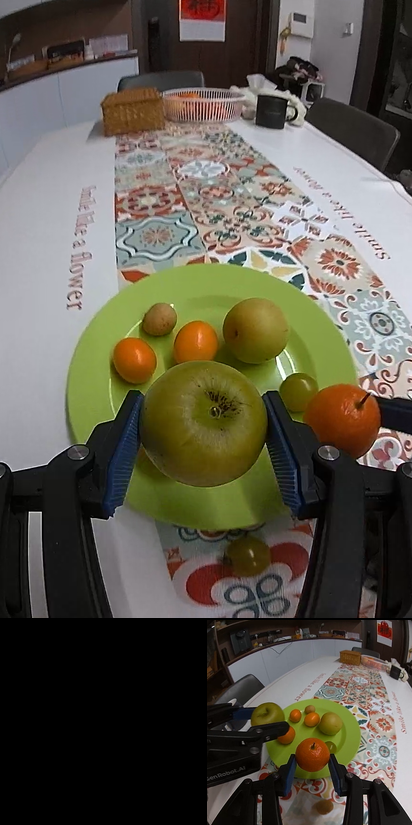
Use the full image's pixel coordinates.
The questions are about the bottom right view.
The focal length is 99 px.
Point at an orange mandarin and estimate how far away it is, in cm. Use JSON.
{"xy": [312, 756], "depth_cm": 9.7}
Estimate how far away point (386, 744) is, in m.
0.20
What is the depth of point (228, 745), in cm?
6.1
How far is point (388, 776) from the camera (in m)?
0.15
